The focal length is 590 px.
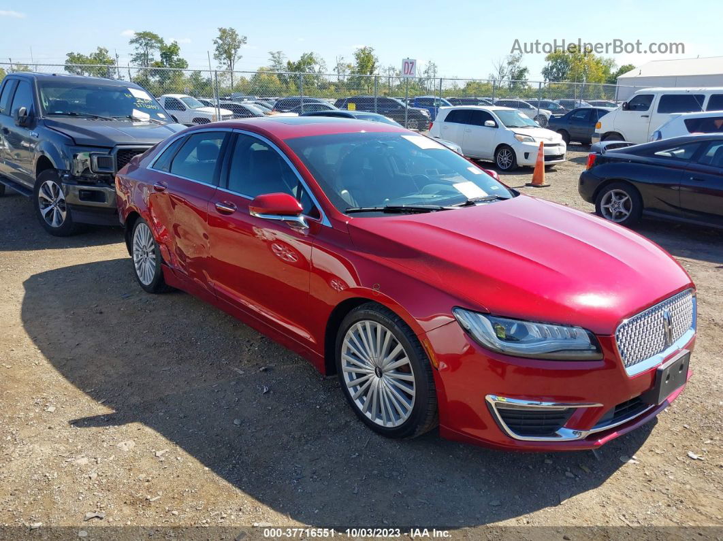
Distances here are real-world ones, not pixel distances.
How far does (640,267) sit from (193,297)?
3.94 metres

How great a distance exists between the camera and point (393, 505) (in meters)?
2.81

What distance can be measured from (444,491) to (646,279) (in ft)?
5.00

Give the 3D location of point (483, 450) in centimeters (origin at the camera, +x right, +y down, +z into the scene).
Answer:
(68, 100, 327)

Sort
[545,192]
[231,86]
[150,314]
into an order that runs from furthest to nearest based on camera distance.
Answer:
1. [231,86]
2. [545,192]
3. [150,314]

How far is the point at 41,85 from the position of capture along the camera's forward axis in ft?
26.7

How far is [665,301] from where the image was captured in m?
3.05

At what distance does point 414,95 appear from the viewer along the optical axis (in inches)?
1221

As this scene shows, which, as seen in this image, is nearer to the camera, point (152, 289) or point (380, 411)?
point (380, 411)

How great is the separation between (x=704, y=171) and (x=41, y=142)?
8.64 m

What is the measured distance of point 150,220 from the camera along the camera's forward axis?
5.22 meters

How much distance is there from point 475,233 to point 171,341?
8.68ft

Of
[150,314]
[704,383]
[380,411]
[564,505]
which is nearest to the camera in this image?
[564,505]

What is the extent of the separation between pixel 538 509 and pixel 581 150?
21334mm

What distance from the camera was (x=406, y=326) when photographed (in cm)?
302

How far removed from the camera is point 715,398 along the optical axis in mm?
3775

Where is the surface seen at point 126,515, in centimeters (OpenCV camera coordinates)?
(-110, 115, 275)

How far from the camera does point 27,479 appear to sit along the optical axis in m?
2.99

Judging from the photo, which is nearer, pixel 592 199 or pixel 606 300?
pixel 606 300

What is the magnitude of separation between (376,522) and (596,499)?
3.56 ft

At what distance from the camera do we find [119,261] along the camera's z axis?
266 inches

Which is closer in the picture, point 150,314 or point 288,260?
point 288,260

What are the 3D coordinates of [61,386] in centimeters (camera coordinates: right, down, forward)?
(-202, 78, 396)
